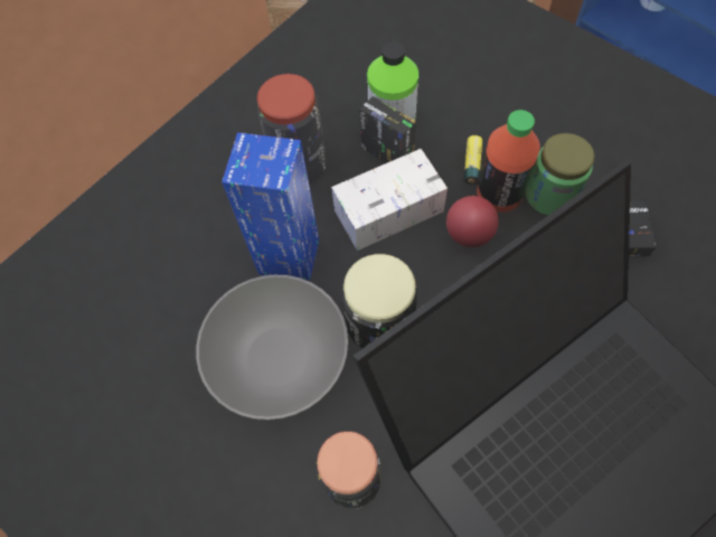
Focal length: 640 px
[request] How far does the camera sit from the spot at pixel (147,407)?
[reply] 778 millimeters.
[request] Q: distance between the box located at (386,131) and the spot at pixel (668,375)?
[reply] 462 millimeters.
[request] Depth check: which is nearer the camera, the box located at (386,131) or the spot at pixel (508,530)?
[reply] The spot at pixel (508,530).
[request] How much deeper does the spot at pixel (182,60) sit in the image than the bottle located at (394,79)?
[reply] 1406 millimeters.
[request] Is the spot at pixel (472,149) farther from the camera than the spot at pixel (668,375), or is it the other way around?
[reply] The spot at pixel (472,149).
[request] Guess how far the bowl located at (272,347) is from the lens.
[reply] 802 millimeters.
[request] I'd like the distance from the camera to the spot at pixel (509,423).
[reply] 741 millimeters.
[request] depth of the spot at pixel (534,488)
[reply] 710 millimeters.
